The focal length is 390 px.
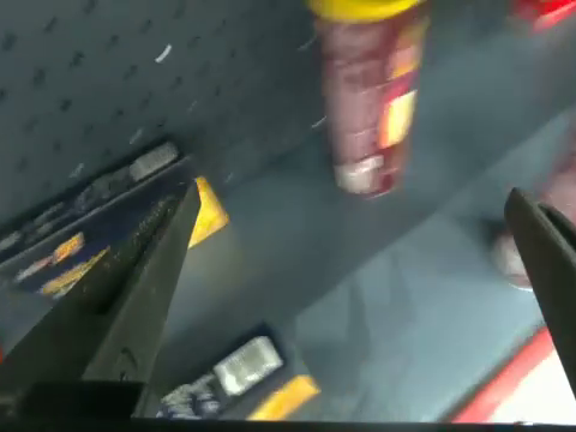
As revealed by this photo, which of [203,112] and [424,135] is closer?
[203,112]

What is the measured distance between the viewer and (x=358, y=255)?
370mm

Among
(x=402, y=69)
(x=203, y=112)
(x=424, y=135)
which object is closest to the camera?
(x=402, y=69)

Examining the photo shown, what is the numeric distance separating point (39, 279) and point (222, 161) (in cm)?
18.6

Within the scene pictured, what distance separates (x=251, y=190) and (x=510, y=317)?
10.99 inches

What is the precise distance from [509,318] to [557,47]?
1.244 feet

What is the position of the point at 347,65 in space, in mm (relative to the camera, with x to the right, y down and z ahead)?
(41, -104, 268)

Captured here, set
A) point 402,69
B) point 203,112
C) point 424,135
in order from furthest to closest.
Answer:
point 424,135, point 203,112, point 402,69

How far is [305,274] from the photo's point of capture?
0.368 m

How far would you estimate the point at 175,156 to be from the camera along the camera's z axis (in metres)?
0.326

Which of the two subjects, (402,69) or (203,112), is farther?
(203,112)

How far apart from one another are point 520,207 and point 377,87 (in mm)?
186

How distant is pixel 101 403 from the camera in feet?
0.213

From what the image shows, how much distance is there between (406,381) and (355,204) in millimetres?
173

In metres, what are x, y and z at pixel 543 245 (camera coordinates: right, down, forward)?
(0.069, 0.008, 0.100)

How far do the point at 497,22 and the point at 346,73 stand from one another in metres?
0.367

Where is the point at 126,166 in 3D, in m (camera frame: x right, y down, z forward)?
(-0.130, -0.041, 0.331)

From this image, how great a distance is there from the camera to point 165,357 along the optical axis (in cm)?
35.0

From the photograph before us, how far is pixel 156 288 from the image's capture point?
99mm

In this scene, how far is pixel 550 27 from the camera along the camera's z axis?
19.48 inches

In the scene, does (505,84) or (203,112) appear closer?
(203,112)

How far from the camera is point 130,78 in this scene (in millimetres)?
298

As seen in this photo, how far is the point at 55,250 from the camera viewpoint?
312mm
